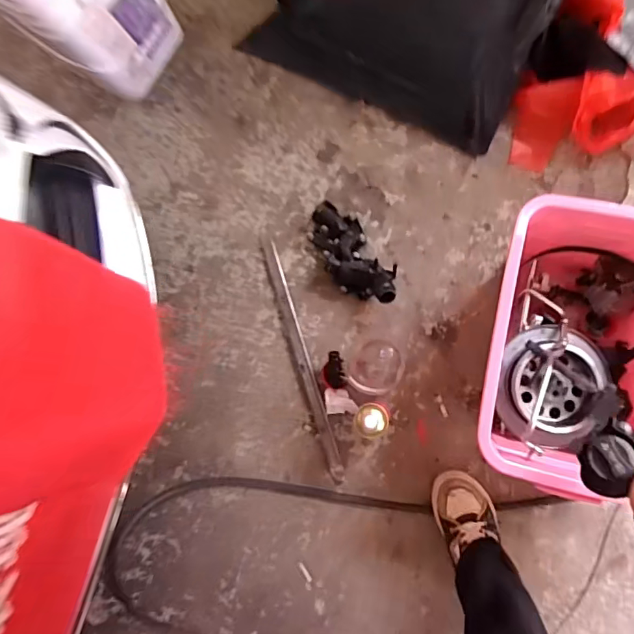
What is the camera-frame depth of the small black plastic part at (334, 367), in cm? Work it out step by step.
Edge pixels: (330, 350), (336, 390)
Actual span across the line of sight ≈ 8.4 cm
Span in the image = √((336 − 330)² + (390 − 350)²) = 40 px
Focal length ≈ 480 px
Depth = focal length × actual span ÷ span in the image = 480 × 8.4 ÷ 40 = 100.8 cm
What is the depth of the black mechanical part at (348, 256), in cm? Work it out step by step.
Edge pixels: (313, 210), (391, 303)
Actual span across the line of sight ≈ 26.4 cm
Span in the image = √((391 − 313)² + (303 − 210)²) = 121 px
Depth = focal length × actual span ÷ span in the image = 480 × 26.4 ÷ 121 = 104.7 cm
